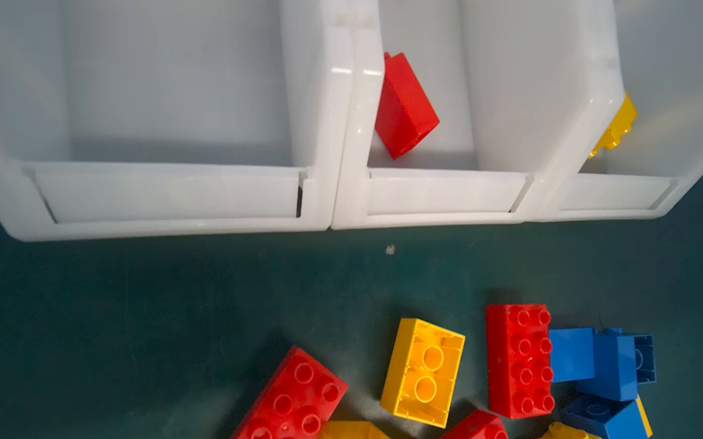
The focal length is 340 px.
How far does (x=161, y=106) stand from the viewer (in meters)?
0.18

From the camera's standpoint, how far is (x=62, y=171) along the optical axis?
0.397 ft

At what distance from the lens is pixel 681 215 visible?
0.943 ft

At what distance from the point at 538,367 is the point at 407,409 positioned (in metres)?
0.09

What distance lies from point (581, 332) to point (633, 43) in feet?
0.63

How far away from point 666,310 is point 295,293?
301 mm

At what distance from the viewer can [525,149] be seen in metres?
0.19

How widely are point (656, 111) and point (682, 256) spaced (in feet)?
0.42

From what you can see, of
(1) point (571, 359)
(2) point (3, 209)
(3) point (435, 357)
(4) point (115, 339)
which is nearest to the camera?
(2) point (3, 209)

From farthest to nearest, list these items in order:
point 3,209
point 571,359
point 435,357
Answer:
point 571,359 > point 435,357 > point 3,209

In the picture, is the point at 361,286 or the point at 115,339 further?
the point at 361,286

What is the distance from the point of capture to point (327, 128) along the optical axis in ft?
0.44

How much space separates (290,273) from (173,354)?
0.07 m

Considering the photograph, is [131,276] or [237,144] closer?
[131,276]

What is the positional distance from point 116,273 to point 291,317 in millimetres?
83

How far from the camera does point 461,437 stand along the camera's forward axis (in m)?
0.18

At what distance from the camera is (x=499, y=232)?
0.23 metres

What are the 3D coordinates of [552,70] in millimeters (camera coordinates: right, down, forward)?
(99, -67, 178)

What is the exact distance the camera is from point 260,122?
0.19 meters

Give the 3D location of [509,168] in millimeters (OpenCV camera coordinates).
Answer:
(92, -26, 202)

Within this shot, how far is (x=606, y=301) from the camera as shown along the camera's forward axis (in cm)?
24.6

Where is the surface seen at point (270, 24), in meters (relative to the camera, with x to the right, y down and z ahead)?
(-0.043, -0.096, 0.203)

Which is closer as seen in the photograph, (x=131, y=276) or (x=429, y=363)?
(x=131, y=276)
